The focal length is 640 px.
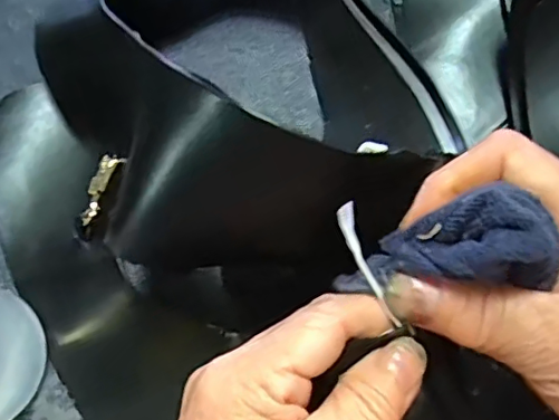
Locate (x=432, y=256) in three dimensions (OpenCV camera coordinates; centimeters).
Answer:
(4.5, 1.4, 18.8)

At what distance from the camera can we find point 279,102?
1.086 feet

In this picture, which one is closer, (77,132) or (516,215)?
(516,215)

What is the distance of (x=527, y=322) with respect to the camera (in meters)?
0.182

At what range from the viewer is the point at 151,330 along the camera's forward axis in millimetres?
290

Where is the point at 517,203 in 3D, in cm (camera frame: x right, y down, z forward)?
(6.4, -0.2, 17.3)

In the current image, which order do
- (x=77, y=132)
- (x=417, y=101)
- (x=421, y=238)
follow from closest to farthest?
1. (x=421, y=238)
2. (x=417, y=101)
3. (x=77, y=132)

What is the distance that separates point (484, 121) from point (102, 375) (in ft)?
0.724

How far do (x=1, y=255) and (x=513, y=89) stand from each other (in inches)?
10.22

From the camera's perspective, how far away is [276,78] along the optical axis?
13.21 inches

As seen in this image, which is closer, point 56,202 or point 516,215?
point 516,215

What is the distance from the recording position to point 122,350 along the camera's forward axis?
290 mm

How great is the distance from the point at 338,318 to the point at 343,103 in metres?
0.150

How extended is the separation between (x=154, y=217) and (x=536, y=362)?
0.134m

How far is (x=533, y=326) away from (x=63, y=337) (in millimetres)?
208

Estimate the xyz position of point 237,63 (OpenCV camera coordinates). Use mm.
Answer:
(-22, -77, 338)

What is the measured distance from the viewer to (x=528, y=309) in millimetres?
183

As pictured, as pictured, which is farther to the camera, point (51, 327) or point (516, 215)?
point (51, 327)

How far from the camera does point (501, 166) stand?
0.621ft

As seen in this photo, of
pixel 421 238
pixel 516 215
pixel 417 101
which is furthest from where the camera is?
pixel 417 101

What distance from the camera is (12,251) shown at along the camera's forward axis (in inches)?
12.32

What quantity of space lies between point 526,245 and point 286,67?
19.8cm

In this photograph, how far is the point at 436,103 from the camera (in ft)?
0.934
